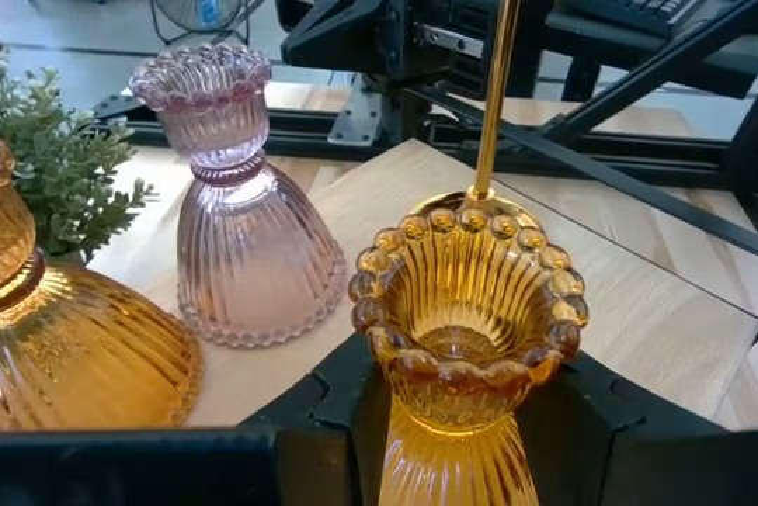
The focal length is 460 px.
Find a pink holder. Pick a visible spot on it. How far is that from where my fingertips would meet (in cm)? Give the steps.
Where the fingertips would meet: at (450, 337), depth ~ 11.0 cm
Pink holder: at (243, 239), depth ~ 15.6 cm
Ahead = object depth - fingertip depth = 15.6 - 11.0 = 4.6 cm
Right of the fingertips ~ -6.7 cm
Down from the fingertips ~ -2.5 cm
Straight-line distance = sqrt(ahead**2 + right**2 + down**2) = sqrt(4.6**2 + (-6.7)**2 + (-2.5)**2) = 8.5 cm
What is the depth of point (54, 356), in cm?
11.9
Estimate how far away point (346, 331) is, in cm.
17.3
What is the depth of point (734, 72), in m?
0.592
